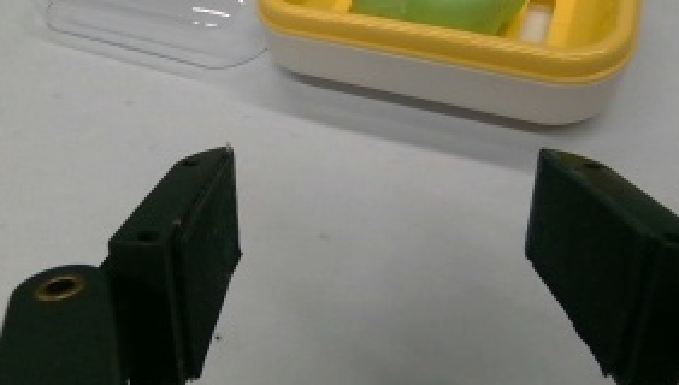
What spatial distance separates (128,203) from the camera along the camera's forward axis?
18.7 cm

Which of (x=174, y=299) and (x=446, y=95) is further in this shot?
(x=446, y=95)

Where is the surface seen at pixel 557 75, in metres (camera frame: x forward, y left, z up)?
(0.155, -0.065, 0.035)

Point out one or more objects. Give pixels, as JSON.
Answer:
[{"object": "yellow soap dish", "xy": [600, 22]}]

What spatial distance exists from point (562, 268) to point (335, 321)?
78 millimetres

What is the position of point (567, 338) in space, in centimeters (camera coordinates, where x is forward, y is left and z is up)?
(14.3, -6.2, -3.9)

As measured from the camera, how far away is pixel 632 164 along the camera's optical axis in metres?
0.171

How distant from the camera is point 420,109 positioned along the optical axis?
19.4 cm

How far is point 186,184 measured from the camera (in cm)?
8.5

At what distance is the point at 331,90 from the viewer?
0.675 ft

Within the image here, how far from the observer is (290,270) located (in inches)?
6.47

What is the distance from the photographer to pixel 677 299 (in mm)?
71

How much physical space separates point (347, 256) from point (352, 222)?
1.2cm

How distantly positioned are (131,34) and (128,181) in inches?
3.46

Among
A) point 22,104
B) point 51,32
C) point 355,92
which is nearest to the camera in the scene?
point 355,92

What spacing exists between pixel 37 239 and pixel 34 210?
0.044 ft

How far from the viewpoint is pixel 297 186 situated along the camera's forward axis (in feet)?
0.596

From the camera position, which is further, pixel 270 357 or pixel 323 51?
pixel 323 51
